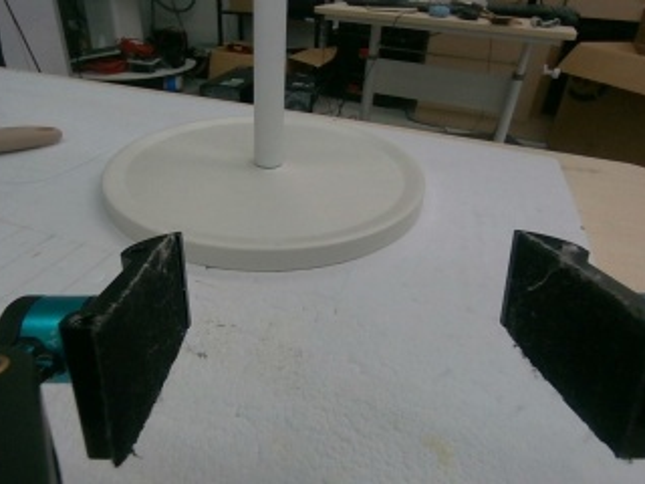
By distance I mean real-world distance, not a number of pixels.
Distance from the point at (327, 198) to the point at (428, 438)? ~14.6 cm
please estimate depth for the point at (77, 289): ~18.8 cm
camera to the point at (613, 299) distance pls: ~6.9 cm
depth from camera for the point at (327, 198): ~25.4 cm
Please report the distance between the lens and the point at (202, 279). ~20.1 cm
